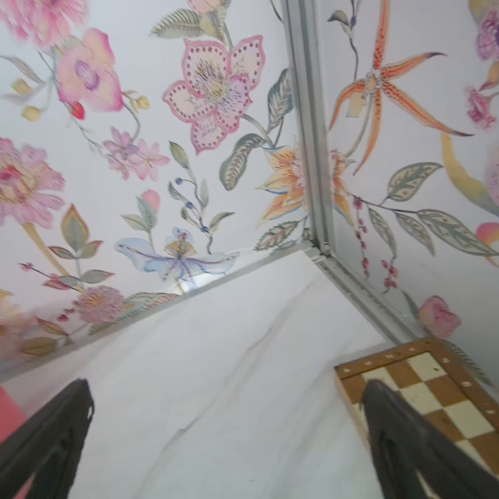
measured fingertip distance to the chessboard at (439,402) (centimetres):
28.9
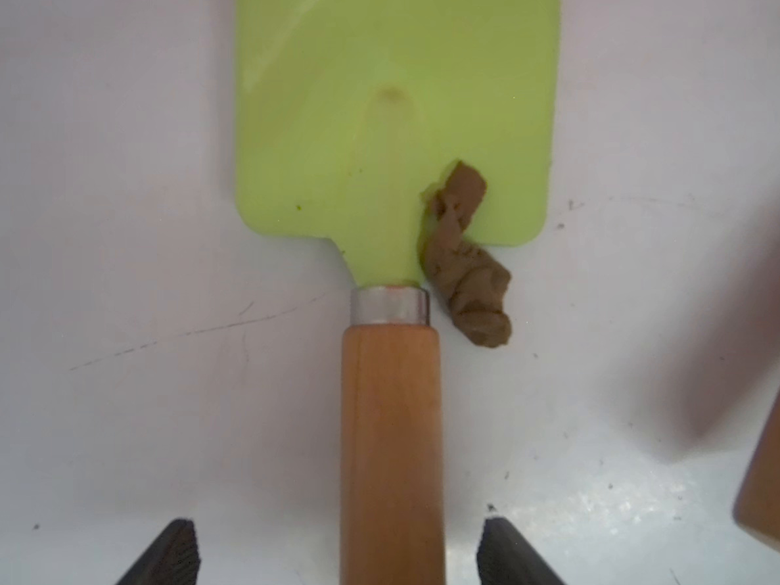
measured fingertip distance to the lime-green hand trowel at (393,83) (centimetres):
9.3
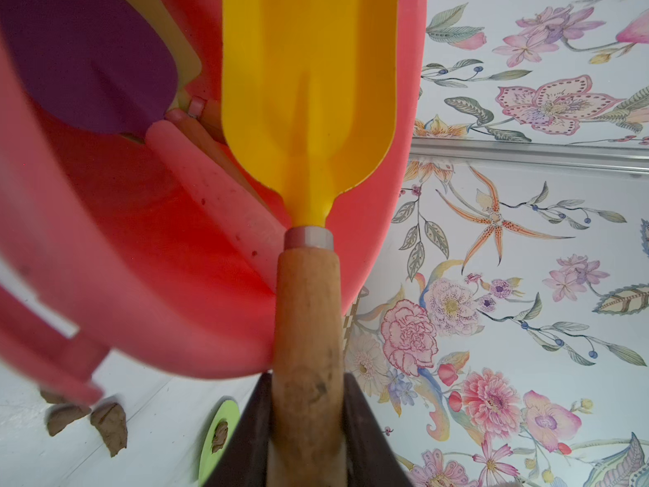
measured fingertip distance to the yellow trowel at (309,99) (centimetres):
9.8
